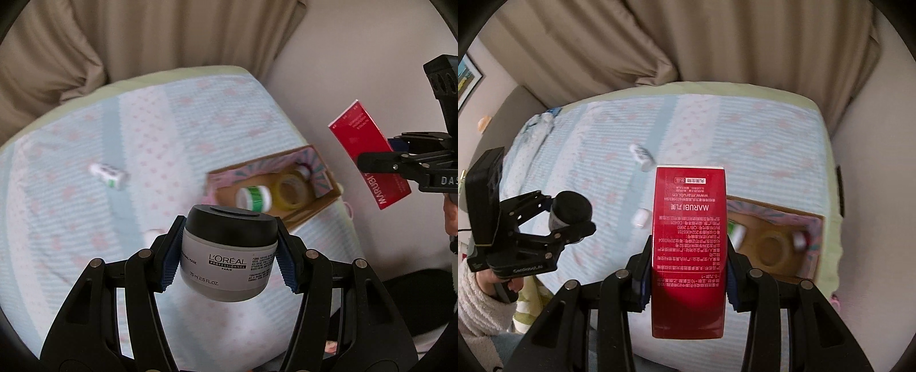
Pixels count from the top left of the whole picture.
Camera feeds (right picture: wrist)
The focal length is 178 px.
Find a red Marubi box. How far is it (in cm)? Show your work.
Position in the image: (689, 246)
Edge pixels: (652, 252), (727, 253)
Span in the image = √((727 − 652)² + (253 − 252)²) = 75 px
Real span ≈ 3.9 cm
Depth = focal length × real span ÷ span in the image = 178 × 3.9 ÷ 75 = 9.3 cm
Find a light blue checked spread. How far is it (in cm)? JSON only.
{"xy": [758, 137], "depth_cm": 50.6}
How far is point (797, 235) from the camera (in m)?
0.378
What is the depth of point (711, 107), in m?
0.593
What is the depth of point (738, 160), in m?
0.496
